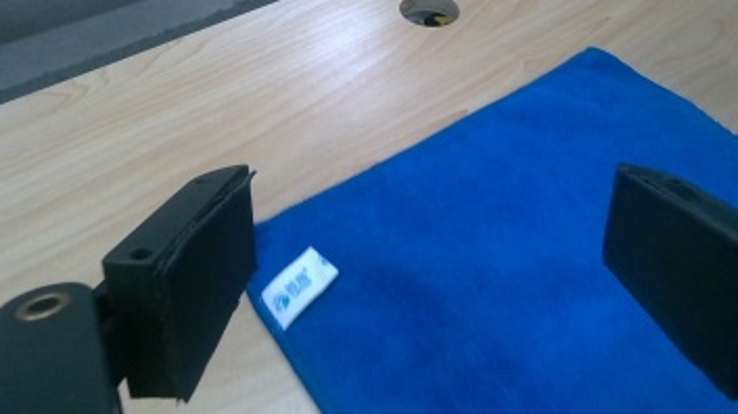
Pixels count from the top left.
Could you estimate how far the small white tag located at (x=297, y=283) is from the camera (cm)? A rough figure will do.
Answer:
About 22 cm.
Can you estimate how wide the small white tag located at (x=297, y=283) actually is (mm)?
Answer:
I'd say 20 mm.
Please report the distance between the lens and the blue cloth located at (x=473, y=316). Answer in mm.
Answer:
Somewhere near 209 mm.
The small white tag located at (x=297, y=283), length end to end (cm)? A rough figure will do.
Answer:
Estimated 3 cm.
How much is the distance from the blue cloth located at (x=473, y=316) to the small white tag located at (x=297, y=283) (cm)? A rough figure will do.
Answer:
roughly 8 cm
